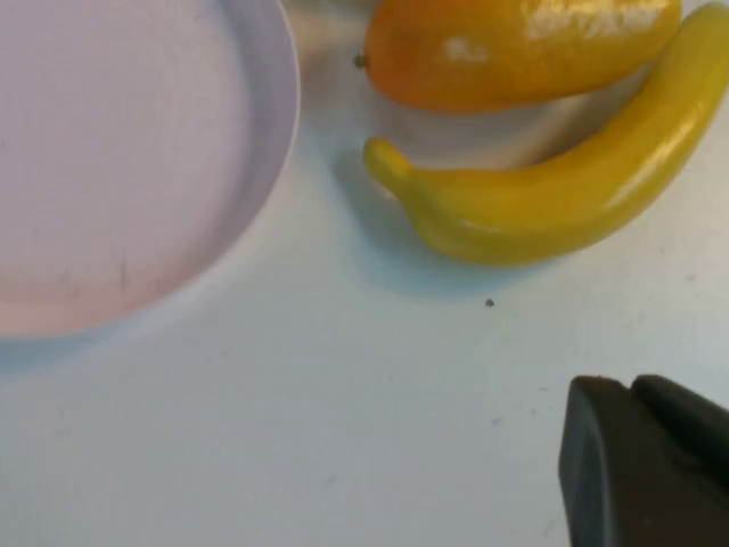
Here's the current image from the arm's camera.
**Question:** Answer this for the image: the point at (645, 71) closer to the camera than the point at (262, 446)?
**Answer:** no

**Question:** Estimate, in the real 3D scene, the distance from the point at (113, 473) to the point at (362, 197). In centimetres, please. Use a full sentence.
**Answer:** The point at (113, 473) and the point at (362, 197) sit about 14.3 centimetres from each other.

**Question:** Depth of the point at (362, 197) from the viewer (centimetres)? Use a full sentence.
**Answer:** The point at (362, 197) is at a depth of 28.8 centimetres.

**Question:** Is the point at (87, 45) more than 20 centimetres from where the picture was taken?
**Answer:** yes

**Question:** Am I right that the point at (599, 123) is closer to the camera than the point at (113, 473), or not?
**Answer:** no

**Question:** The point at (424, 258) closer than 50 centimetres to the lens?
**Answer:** yes

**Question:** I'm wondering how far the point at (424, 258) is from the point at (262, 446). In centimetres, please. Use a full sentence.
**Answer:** The direct distance between the point at (262, 446) and the point at (424, 258) works out to 9.9 centimetres.

